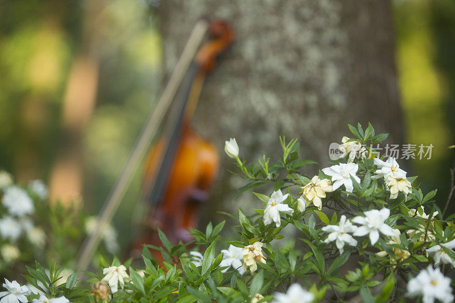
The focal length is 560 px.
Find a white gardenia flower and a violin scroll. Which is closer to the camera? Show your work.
White gardenia flower: pixel (373, 224), depth ≈ 70.3 cm
Violin scroll: pixel (215, 44), depth ≈ 123.0 cm
Compare the depths: 70.3 < 123.0
Closer to the camera: white gardenia flower
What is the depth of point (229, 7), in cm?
126.0
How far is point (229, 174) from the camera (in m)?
1.234
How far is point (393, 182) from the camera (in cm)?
72.5
